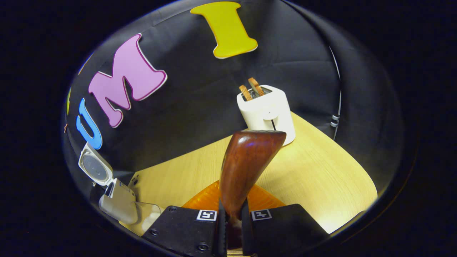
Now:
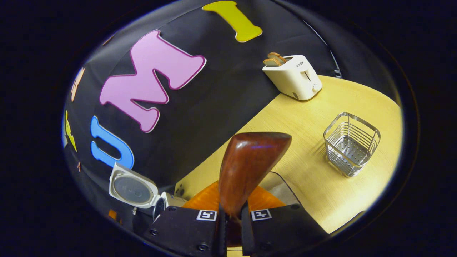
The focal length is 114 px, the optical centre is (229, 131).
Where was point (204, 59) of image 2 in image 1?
[165, 75]
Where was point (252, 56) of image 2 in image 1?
[230, 77]
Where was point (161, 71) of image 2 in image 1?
[128, 80]
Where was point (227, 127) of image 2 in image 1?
[180, 145]
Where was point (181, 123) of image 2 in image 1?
[138, 129]
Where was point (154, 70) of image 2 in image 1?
[123, 77]
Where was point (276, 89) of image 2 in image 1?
[244, 123]
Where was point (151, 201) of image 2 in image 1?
[106, 181]
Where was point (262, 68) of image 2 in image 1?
[237, 95]
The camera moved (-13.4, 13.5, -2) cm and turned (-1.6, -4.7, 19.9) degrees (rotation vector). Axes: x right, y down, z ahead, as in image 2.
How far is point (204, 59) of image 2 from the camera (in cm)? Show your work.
In image 1: (165, 75)
Lens distortion: too large to triangulate
Estimated depth ≈ 29.5 cm
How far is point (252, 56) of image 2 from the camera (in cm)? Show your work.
In image 1: (230, 77)
Lens distortion: too large to triangulate
Estimated depth ≈ 34.9 cm
